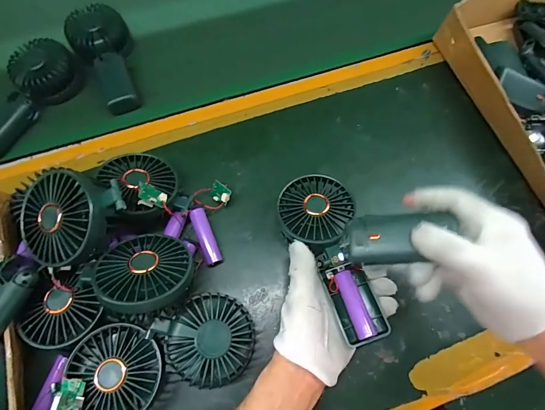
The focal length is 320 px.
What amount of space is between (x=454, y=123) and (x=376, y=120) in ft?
0.365

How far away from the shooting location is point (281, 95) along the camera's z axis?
0.452m

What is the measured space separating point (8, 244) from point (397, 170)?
45.9 centimetres

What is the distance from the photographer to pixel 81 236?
11.00 inches

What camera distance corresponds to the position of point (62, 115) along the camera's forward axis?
1.552ft

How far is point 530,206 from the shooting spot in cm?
40.4

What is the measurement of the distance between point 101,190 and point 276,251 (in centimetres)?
19.7

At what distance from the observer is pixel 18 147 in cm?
44.0

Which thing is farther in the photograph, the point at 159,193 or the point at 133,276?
the point at 159,193

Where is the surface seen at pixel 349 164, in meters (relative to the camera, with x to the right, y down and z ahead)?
(0.101, -0.054, 0.418)

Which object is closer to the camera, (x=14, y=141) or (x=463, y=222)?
(x=463, y=222)

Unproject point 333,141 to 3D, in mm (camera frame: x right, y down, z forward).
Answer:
(83, -86, 431)

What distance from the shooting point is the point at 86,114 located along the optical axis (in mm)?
490

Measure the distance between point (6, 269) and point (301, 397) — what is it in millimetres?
297

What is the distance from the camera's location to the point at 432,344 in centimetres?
34.6

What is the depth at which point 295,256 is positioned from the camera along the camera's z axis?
0.315 m

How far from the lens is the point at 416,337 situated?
1.143 feet

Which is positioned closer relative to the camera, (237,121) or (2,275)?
(2,275)

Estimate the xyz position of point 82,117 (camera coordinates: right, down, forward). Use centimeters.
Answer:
(-29.1, -13.4, 48.9)

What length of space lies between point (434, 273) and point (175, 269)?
232mm

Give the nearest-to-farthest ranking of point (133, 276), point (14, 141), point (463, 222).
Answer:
point (463, 222) → point (133, 276) → point (14, 141)

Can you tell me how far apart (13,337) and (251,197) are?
10.80 inches

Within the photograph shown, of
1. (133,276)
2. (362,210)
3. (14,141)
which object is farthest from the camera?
(14,141)
